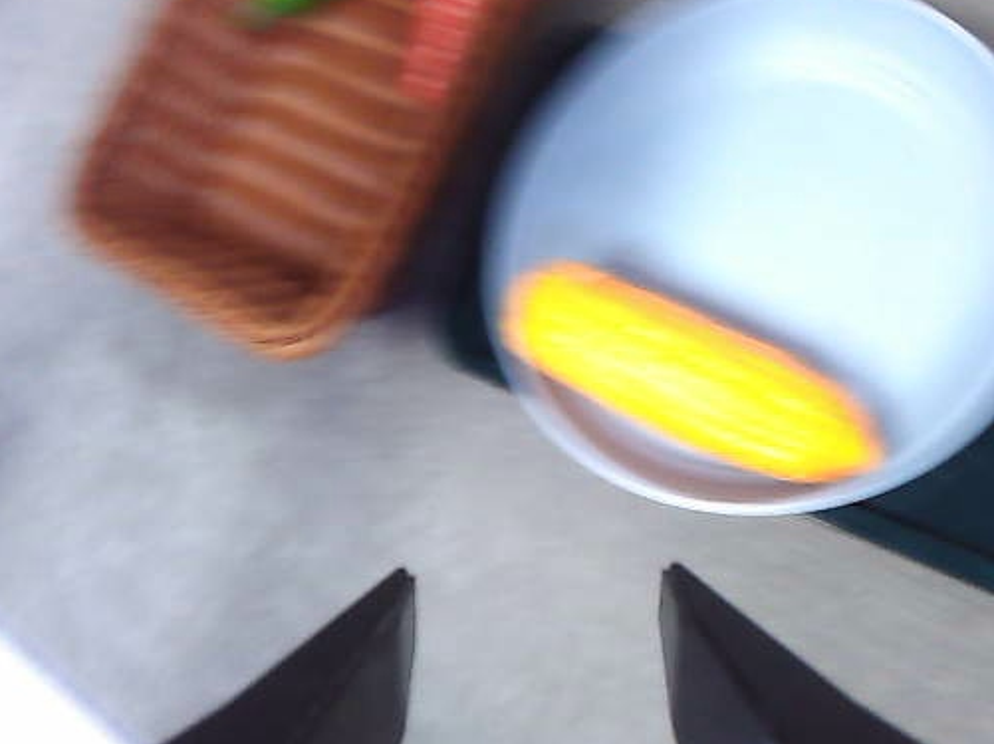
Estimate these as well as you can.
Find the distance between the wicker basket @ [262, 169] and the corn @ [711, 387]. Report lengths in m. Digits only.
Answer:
0.273
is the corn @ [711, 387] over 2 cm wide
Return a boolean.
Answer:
True
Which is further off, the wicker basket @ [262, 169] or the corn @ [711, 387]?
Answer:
wicker basket
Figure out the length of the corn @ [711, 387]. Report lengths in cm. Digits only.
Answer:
14.2
